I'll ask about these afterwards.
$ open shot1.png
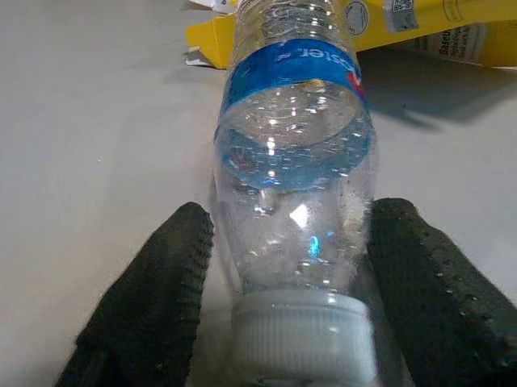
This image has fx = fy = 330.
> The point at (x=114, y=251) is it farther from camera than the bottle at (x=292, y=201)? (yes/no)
Yes
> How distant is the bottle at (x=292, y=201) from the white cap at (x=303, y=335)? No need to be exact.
3 cm
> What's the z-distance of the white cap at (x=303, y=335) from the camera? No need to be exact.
6 cm
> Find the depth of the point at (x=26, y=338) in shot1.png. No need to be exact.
10 cm
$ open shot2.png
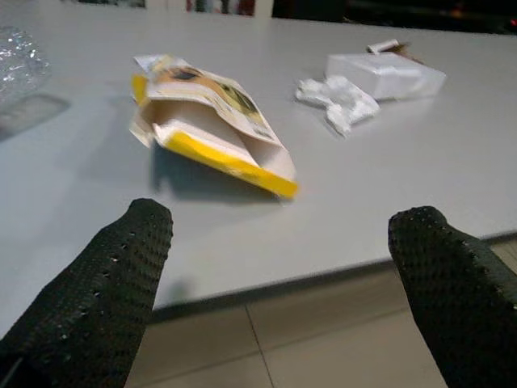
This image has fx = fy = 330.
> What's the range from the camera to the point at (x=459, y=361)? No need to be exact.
7 cm
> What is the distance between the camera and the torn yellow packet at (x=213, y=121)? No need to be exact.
23 cm
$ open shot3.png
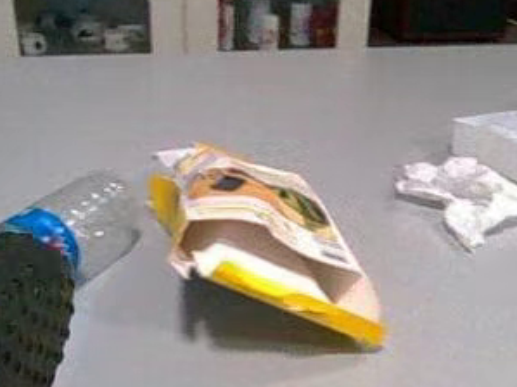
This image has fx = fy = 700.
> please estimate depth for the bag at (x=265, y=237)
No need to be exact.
36 cm
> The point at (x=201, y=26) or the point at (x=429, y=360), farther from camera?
The point at (x=201, y=26)
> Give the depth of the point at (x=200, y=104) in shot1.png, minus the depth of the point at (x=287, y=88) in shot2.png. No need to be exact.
-24 cm
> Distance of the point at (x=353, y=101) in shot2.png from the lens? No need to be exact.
37 cm
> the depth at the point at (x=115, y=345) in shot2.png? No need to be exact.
6 cm
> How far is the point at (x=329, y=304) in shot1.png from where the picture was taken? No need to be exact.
7 cm
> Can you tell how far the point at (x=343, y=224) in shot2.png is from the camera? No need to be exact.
24 cm
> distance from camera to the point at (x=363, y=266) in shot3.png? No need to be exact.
44 cm
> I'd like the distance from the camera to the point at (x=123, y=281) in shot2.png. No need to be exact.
7 cm
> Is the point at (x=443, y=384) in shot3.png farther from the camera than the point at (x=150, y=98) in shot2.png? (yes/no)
Yes
